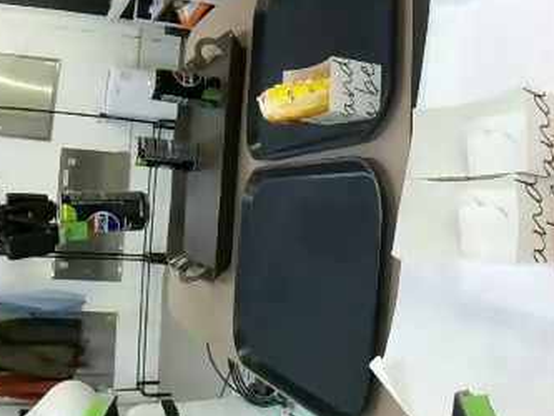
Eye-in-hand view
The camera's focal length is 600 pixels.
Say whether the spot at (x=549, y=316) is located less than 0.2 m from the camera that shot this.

no

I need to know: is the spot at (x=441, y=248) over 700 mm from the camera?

no

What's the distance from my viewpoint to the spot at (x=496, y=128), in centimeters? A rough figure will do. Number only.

37

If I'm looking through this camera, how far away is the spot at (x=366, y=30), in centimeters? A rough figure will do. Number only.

59

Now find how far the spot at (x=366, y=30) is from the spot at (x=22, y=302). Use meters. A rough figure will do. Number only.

3.60

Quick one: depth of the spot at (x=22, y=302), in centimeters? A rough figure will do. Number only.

364

